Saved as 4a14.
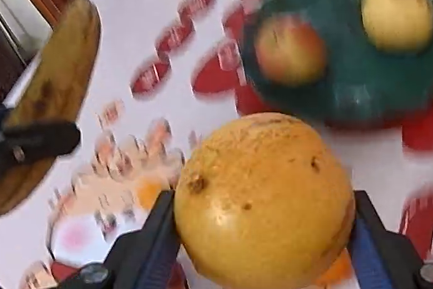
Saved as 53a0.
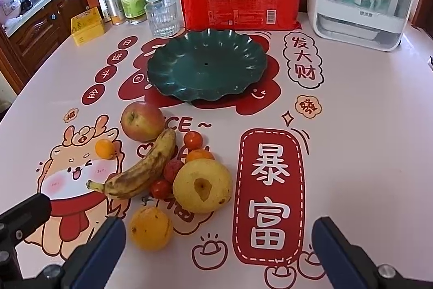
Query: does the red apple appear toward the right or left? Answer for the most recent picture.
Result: left
